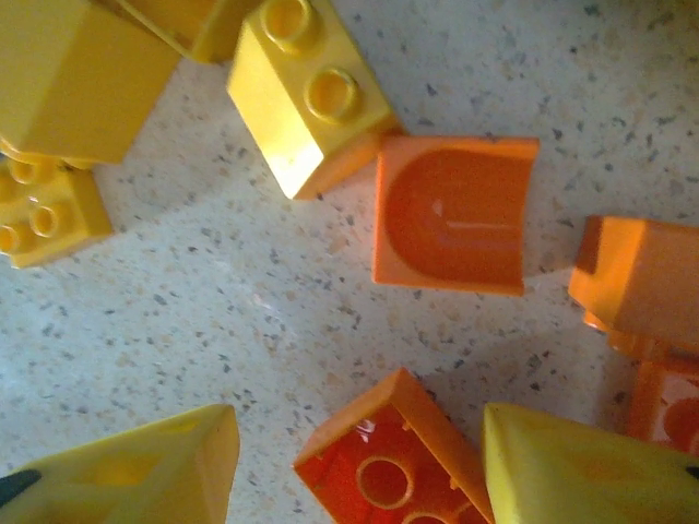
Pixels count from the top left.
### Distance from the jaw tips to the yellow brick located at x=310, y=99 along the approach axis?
0.015 meters

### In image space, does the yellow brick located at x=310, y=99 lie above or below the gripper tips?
above

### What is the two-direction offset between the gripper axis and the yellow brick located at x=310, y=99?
0.009 meters left, 0.065 meters up

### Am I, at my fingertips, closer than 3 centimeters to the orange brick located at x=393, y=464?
yes

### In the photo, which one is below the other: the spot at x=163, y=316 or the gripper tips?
the gripper tips

